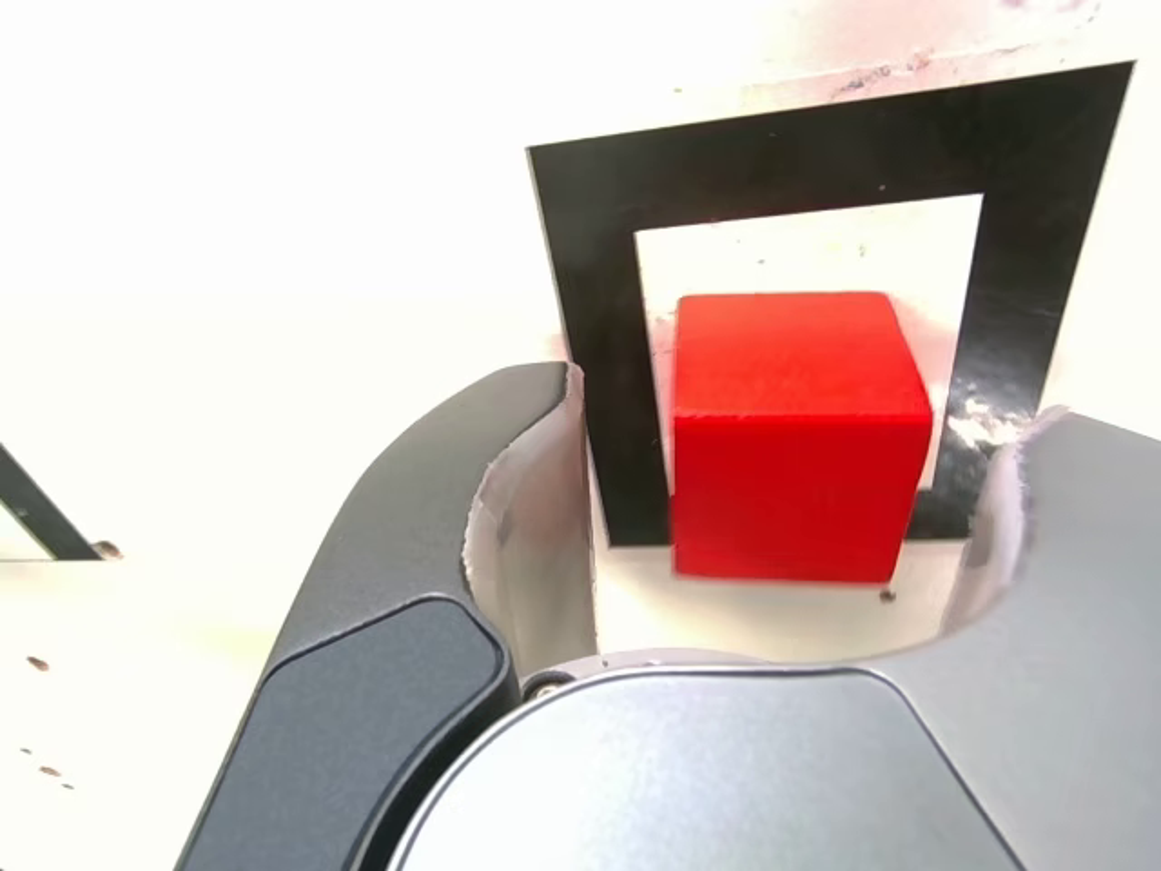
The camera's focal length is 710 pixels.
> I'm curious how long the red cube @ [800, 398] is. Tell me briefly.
Roughly 5.5 cm.
